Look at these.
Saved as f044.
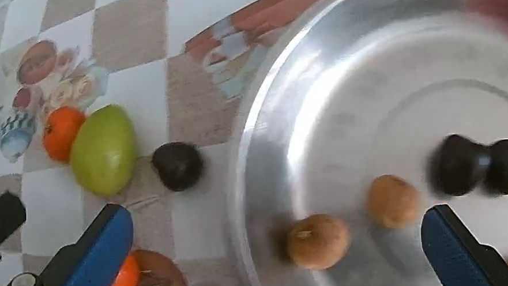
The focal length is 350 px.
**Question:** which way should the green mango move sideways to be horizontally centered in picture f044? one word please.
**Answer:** right

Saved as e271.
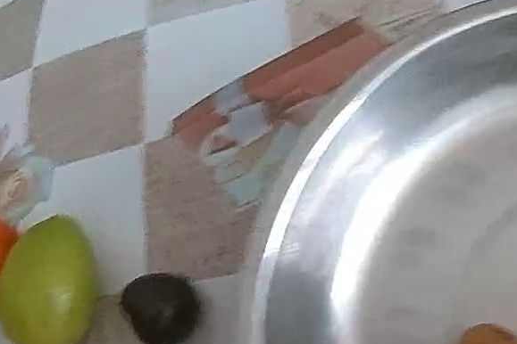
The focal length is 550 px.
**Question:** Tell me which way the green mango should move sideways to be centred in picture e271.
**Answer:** right

